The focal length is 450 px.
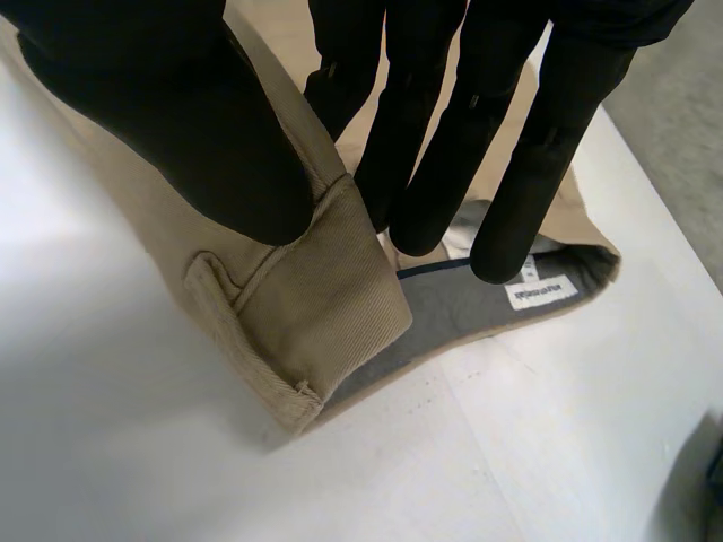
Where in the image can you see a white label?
(543, 291)

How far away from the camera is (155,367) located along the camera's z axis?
0.509 feet

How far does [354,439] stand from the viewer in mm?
185

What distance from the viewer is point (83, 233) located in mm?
159

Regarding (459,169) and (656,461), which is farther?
(656,461)

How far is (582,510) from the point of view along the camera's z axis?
0.248m

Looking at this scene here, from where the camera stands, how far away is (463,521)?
0.201 metres

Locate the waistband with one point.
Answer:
(305,305)

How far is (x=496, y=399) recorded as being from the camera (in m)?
0.242

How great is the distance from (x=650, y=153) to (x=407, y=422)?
608 mm

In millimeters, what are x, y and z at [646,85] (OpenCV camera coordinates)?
(393, -248, 599)

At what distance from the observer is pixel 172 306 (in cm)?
16.5

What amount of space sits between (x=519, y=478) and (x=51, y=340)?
0.220 metres

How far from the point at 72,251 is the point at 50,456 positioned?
67mm

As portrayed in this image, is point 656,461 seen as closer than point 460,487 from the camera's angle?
No

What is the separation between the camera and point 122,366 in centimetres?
15.1

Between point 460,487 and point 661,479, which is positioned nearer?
point 460,487

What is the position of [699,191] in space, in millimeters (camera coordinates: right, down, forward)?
(449, -100, 578)
